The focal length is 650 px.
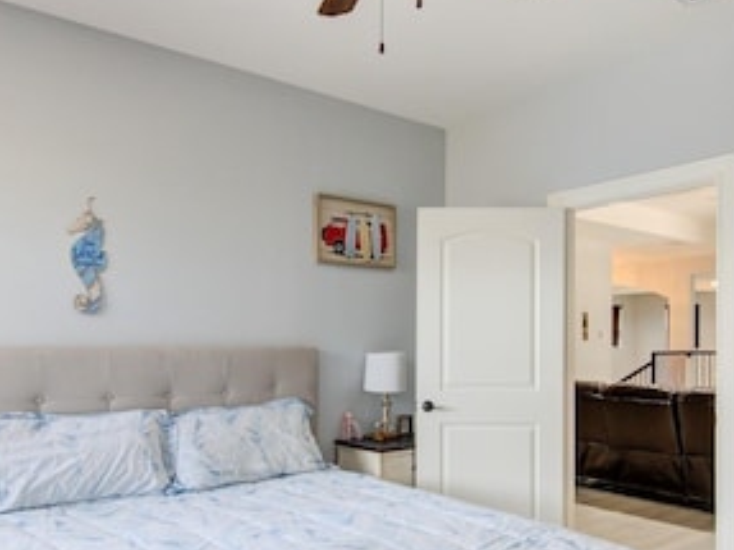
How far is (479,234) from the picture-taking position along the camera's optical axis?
12.4ft

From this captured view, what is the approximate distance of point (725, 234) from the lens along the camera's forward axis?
309cm

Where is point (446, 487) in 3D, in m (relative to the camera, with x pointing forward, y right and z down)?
(3.56, 0.44, 1.21)

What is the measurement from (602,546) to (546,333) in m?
1.91

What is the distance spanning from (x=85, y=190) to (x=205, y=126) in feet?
2.39

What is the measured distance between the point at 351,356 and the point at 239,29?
1869 mm

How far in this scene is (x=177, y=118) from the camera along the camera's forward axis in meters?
3.30

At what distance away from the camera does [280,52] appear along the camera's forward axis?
338 centimetres

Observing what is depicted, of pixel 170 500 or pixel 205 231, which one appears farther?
pixel 205 231

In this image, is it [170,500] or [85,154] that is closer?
[170,500]

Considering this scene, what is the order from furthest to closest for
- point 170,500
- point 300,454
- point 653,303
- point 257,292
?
point 653,303, point 257,292, point 300,454, point 170,500

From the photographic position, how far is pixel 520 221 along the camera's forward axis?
376 centimetres

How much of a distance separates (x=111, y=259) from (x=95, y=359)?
481mm

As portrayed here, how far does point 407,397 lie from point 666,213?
13.8ft

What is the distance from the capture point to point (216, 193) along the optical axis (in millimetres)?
3393

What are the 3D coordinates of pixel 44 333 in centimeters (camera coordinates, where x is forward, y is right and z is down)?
(280, -143, 27)

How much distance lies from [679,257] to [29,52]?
8.85m

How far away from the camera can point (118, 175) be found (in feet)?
10.1

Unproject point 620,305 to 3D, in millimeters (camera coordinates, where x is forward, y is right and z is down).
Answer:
(11573, 4422, 615)

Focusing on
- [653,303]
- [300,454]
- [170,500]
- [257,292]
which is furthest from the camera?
[653,303]

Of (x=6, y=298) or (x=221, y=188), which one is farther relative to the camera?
(x=221, y=188)

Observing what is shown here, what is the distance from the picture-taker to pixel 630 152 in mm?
3501

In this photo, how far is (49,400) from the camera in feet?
8.81
